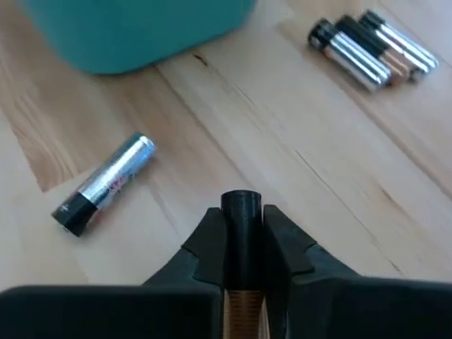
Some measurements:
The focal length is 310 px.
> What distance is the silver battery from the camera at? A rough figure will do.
Looks like 5 inches.
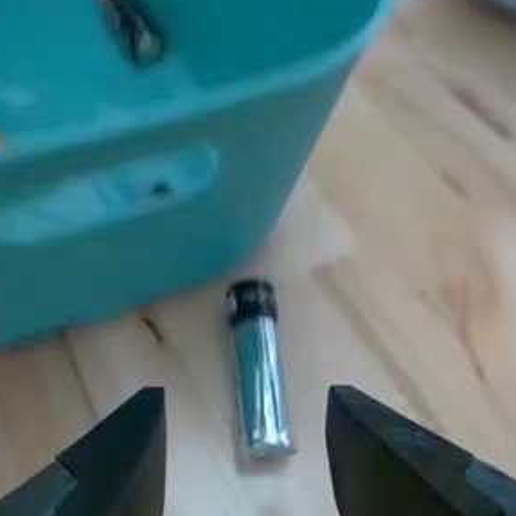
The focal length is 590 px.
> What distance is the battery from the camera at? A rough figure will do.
Looks like 6 inches.
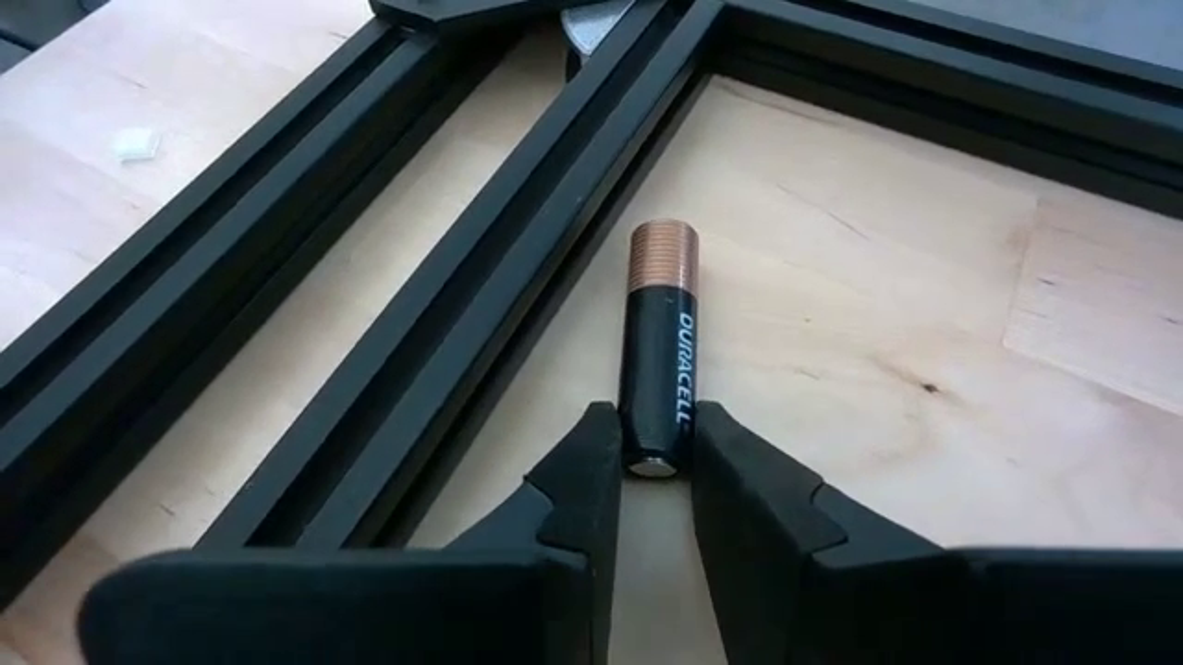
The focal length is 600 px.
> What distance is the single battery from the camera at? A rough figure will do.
Looks like 4 inches.
